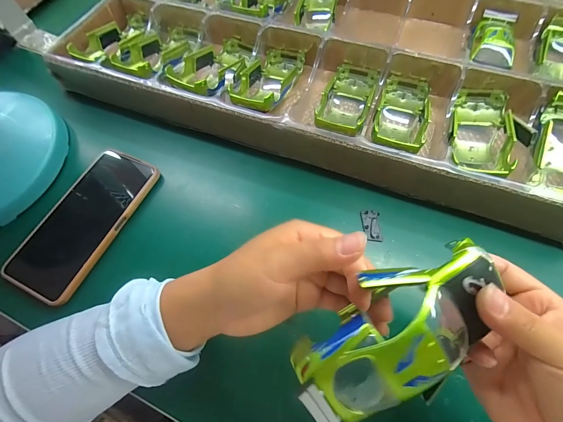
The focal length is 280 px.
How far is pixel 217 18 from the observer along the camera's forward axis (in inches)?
14.96

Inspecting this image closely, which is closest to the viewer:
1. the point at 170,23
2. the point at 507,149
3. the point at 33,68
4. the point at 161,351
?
the point at 161,351

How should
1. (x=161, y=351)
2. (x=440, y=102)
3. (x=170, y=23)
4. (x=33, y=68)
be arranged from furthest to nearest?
1. (x=33, y=68)
2. (x=170, y=23)
3. (x=440, y=102)
4. (x=161, y=351)

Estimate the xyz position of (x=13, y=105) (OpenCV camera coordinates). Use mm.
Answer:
(-339, -134, 355)

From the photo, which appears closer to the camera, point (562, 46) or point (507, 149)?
point (507, 149)

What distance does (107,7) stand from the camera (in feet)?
1.31

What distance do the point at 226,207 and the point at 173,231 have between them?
0.205ft

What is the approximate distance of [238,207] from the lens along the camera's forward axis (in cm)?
31.0

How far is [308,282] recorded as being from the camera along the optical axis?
19.8 centimetres

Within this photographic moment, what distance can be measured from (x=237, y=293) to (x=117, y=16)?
47.5 centimetres

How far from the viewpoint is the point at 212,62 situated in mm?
379

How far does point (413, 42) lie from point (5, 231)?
59.2cm

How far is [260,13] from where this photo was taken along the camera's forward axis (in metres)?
0.38

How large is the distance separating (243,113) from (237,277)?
0.652 ft

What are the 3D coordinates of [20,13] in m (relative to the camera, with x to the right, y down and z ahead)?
(-0.399, -0.302, 0.428)

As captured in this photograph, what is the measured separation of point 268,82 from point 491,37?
28.3 centimetres

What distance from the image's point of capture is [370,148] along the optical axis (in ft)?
0.90

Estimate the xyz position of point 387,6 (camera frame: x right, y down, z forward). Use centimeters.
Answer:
(15.5, -30.1, 41.3)

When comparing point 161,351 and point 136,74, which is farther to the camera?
point 136,74

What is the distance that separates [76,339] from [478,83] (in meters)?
0.45

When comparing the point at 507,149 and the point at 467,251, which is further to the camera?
the point at 507,149

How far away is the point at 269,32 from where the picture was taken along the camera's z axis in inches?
14.20

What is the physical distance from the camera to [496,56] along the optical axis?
369 millimetres
